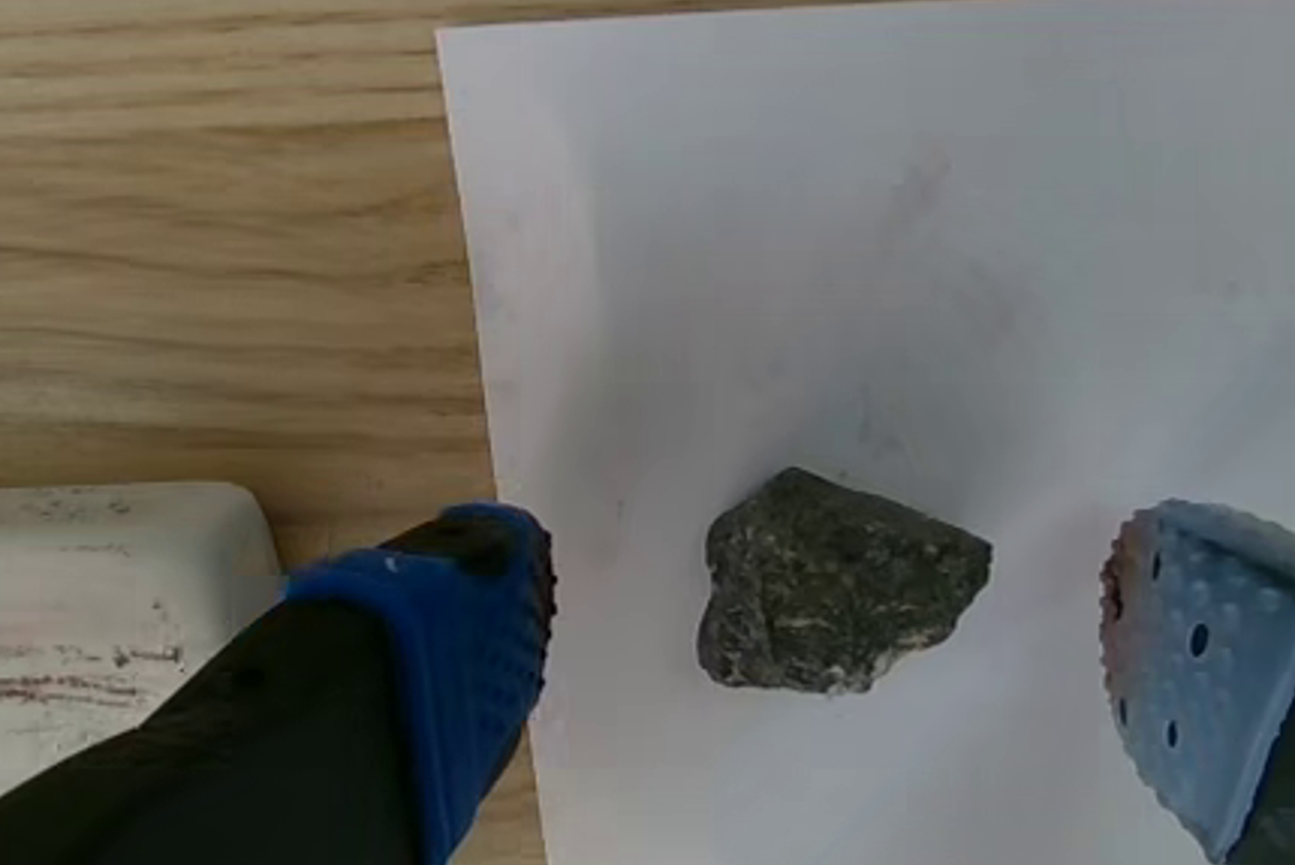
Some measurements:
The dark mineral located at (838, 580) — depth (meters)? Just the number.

0.107

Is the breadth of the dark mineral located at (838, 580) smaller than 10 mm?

No

